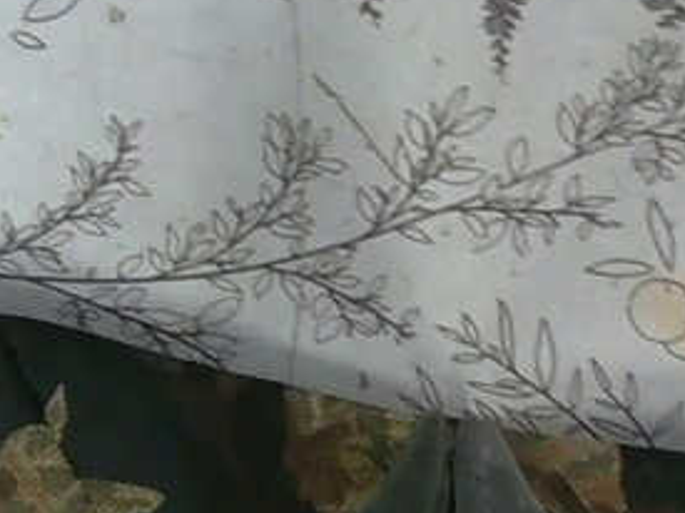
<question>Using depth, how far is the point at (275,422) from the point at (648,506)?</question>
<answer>I'd say 2.1 inches.</answer>
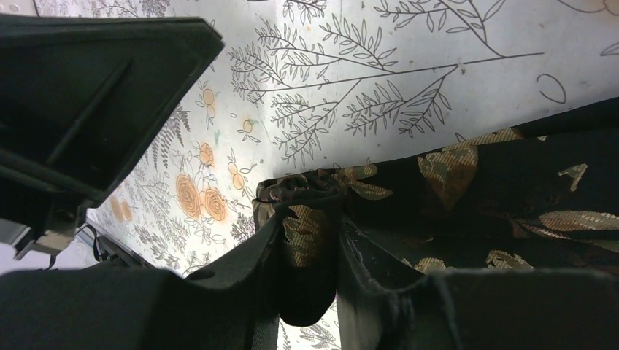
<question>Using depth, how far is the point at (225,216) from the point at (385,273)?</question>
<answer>I'd say 7.2 inches.</answer>
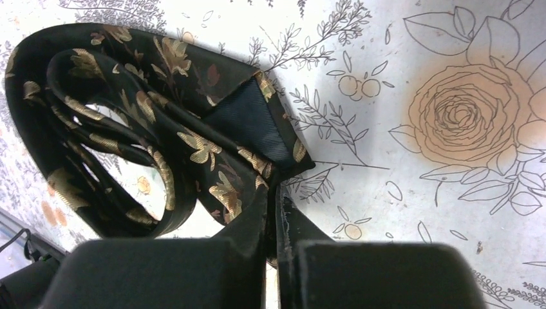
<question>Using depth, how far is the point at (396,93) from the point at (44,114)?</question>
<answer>I'd say 7.7 inches.</answer>
